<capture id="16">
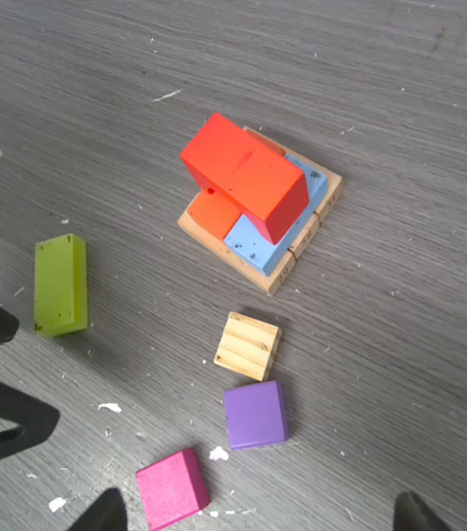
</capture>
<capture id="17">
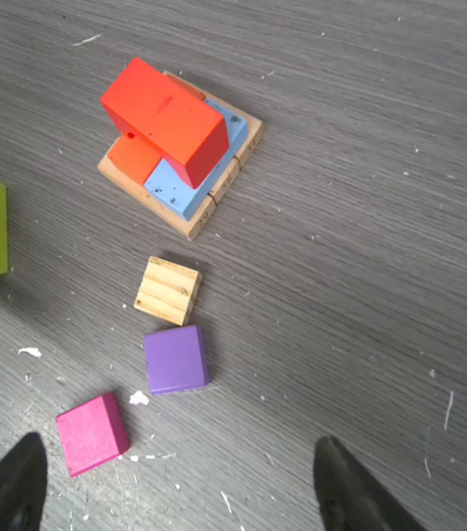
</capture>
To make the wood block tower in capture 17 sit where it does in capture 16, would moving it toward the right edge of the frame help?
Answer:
yes
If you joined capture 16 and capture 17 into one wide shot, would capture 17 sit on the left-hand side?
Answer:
no
